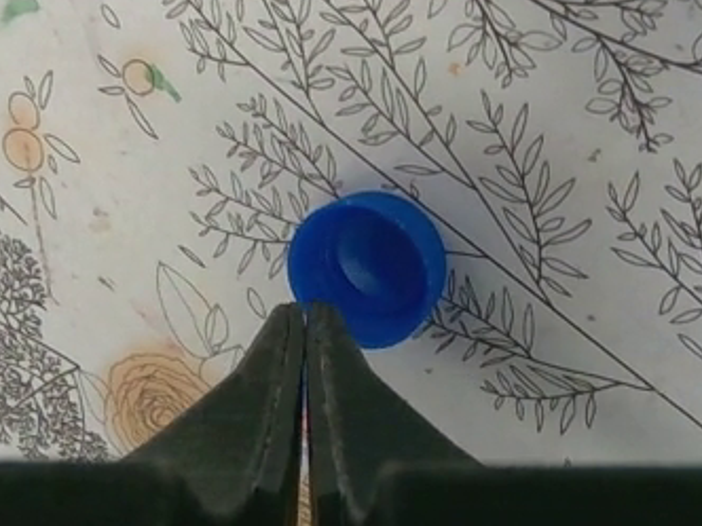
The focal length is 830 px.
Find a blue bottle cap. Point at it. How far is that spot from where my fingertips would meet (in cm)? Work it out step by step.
Where the fingertips would meet: at (305, 321), depth: about 14.9 cm
Blue bottle cap: at (366, 256), depth: about 17.2 cm
Ahead = object depth - fingertip depth = 17.2 - 14.9 = 2.3 cm
Right of the fingertips: about 1.2 cm
Down from the fingertips: about -1.0 cm
Distance = sqrt(ahead^2 + right^2 + down^2) = sqrt(2.3^2 + 1.2^2 + (-1.0)^2) = 2.8 cm
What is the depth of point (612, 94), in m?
0.144
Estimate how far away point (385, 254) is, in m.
0.170
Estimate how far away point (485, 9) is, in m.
0.149
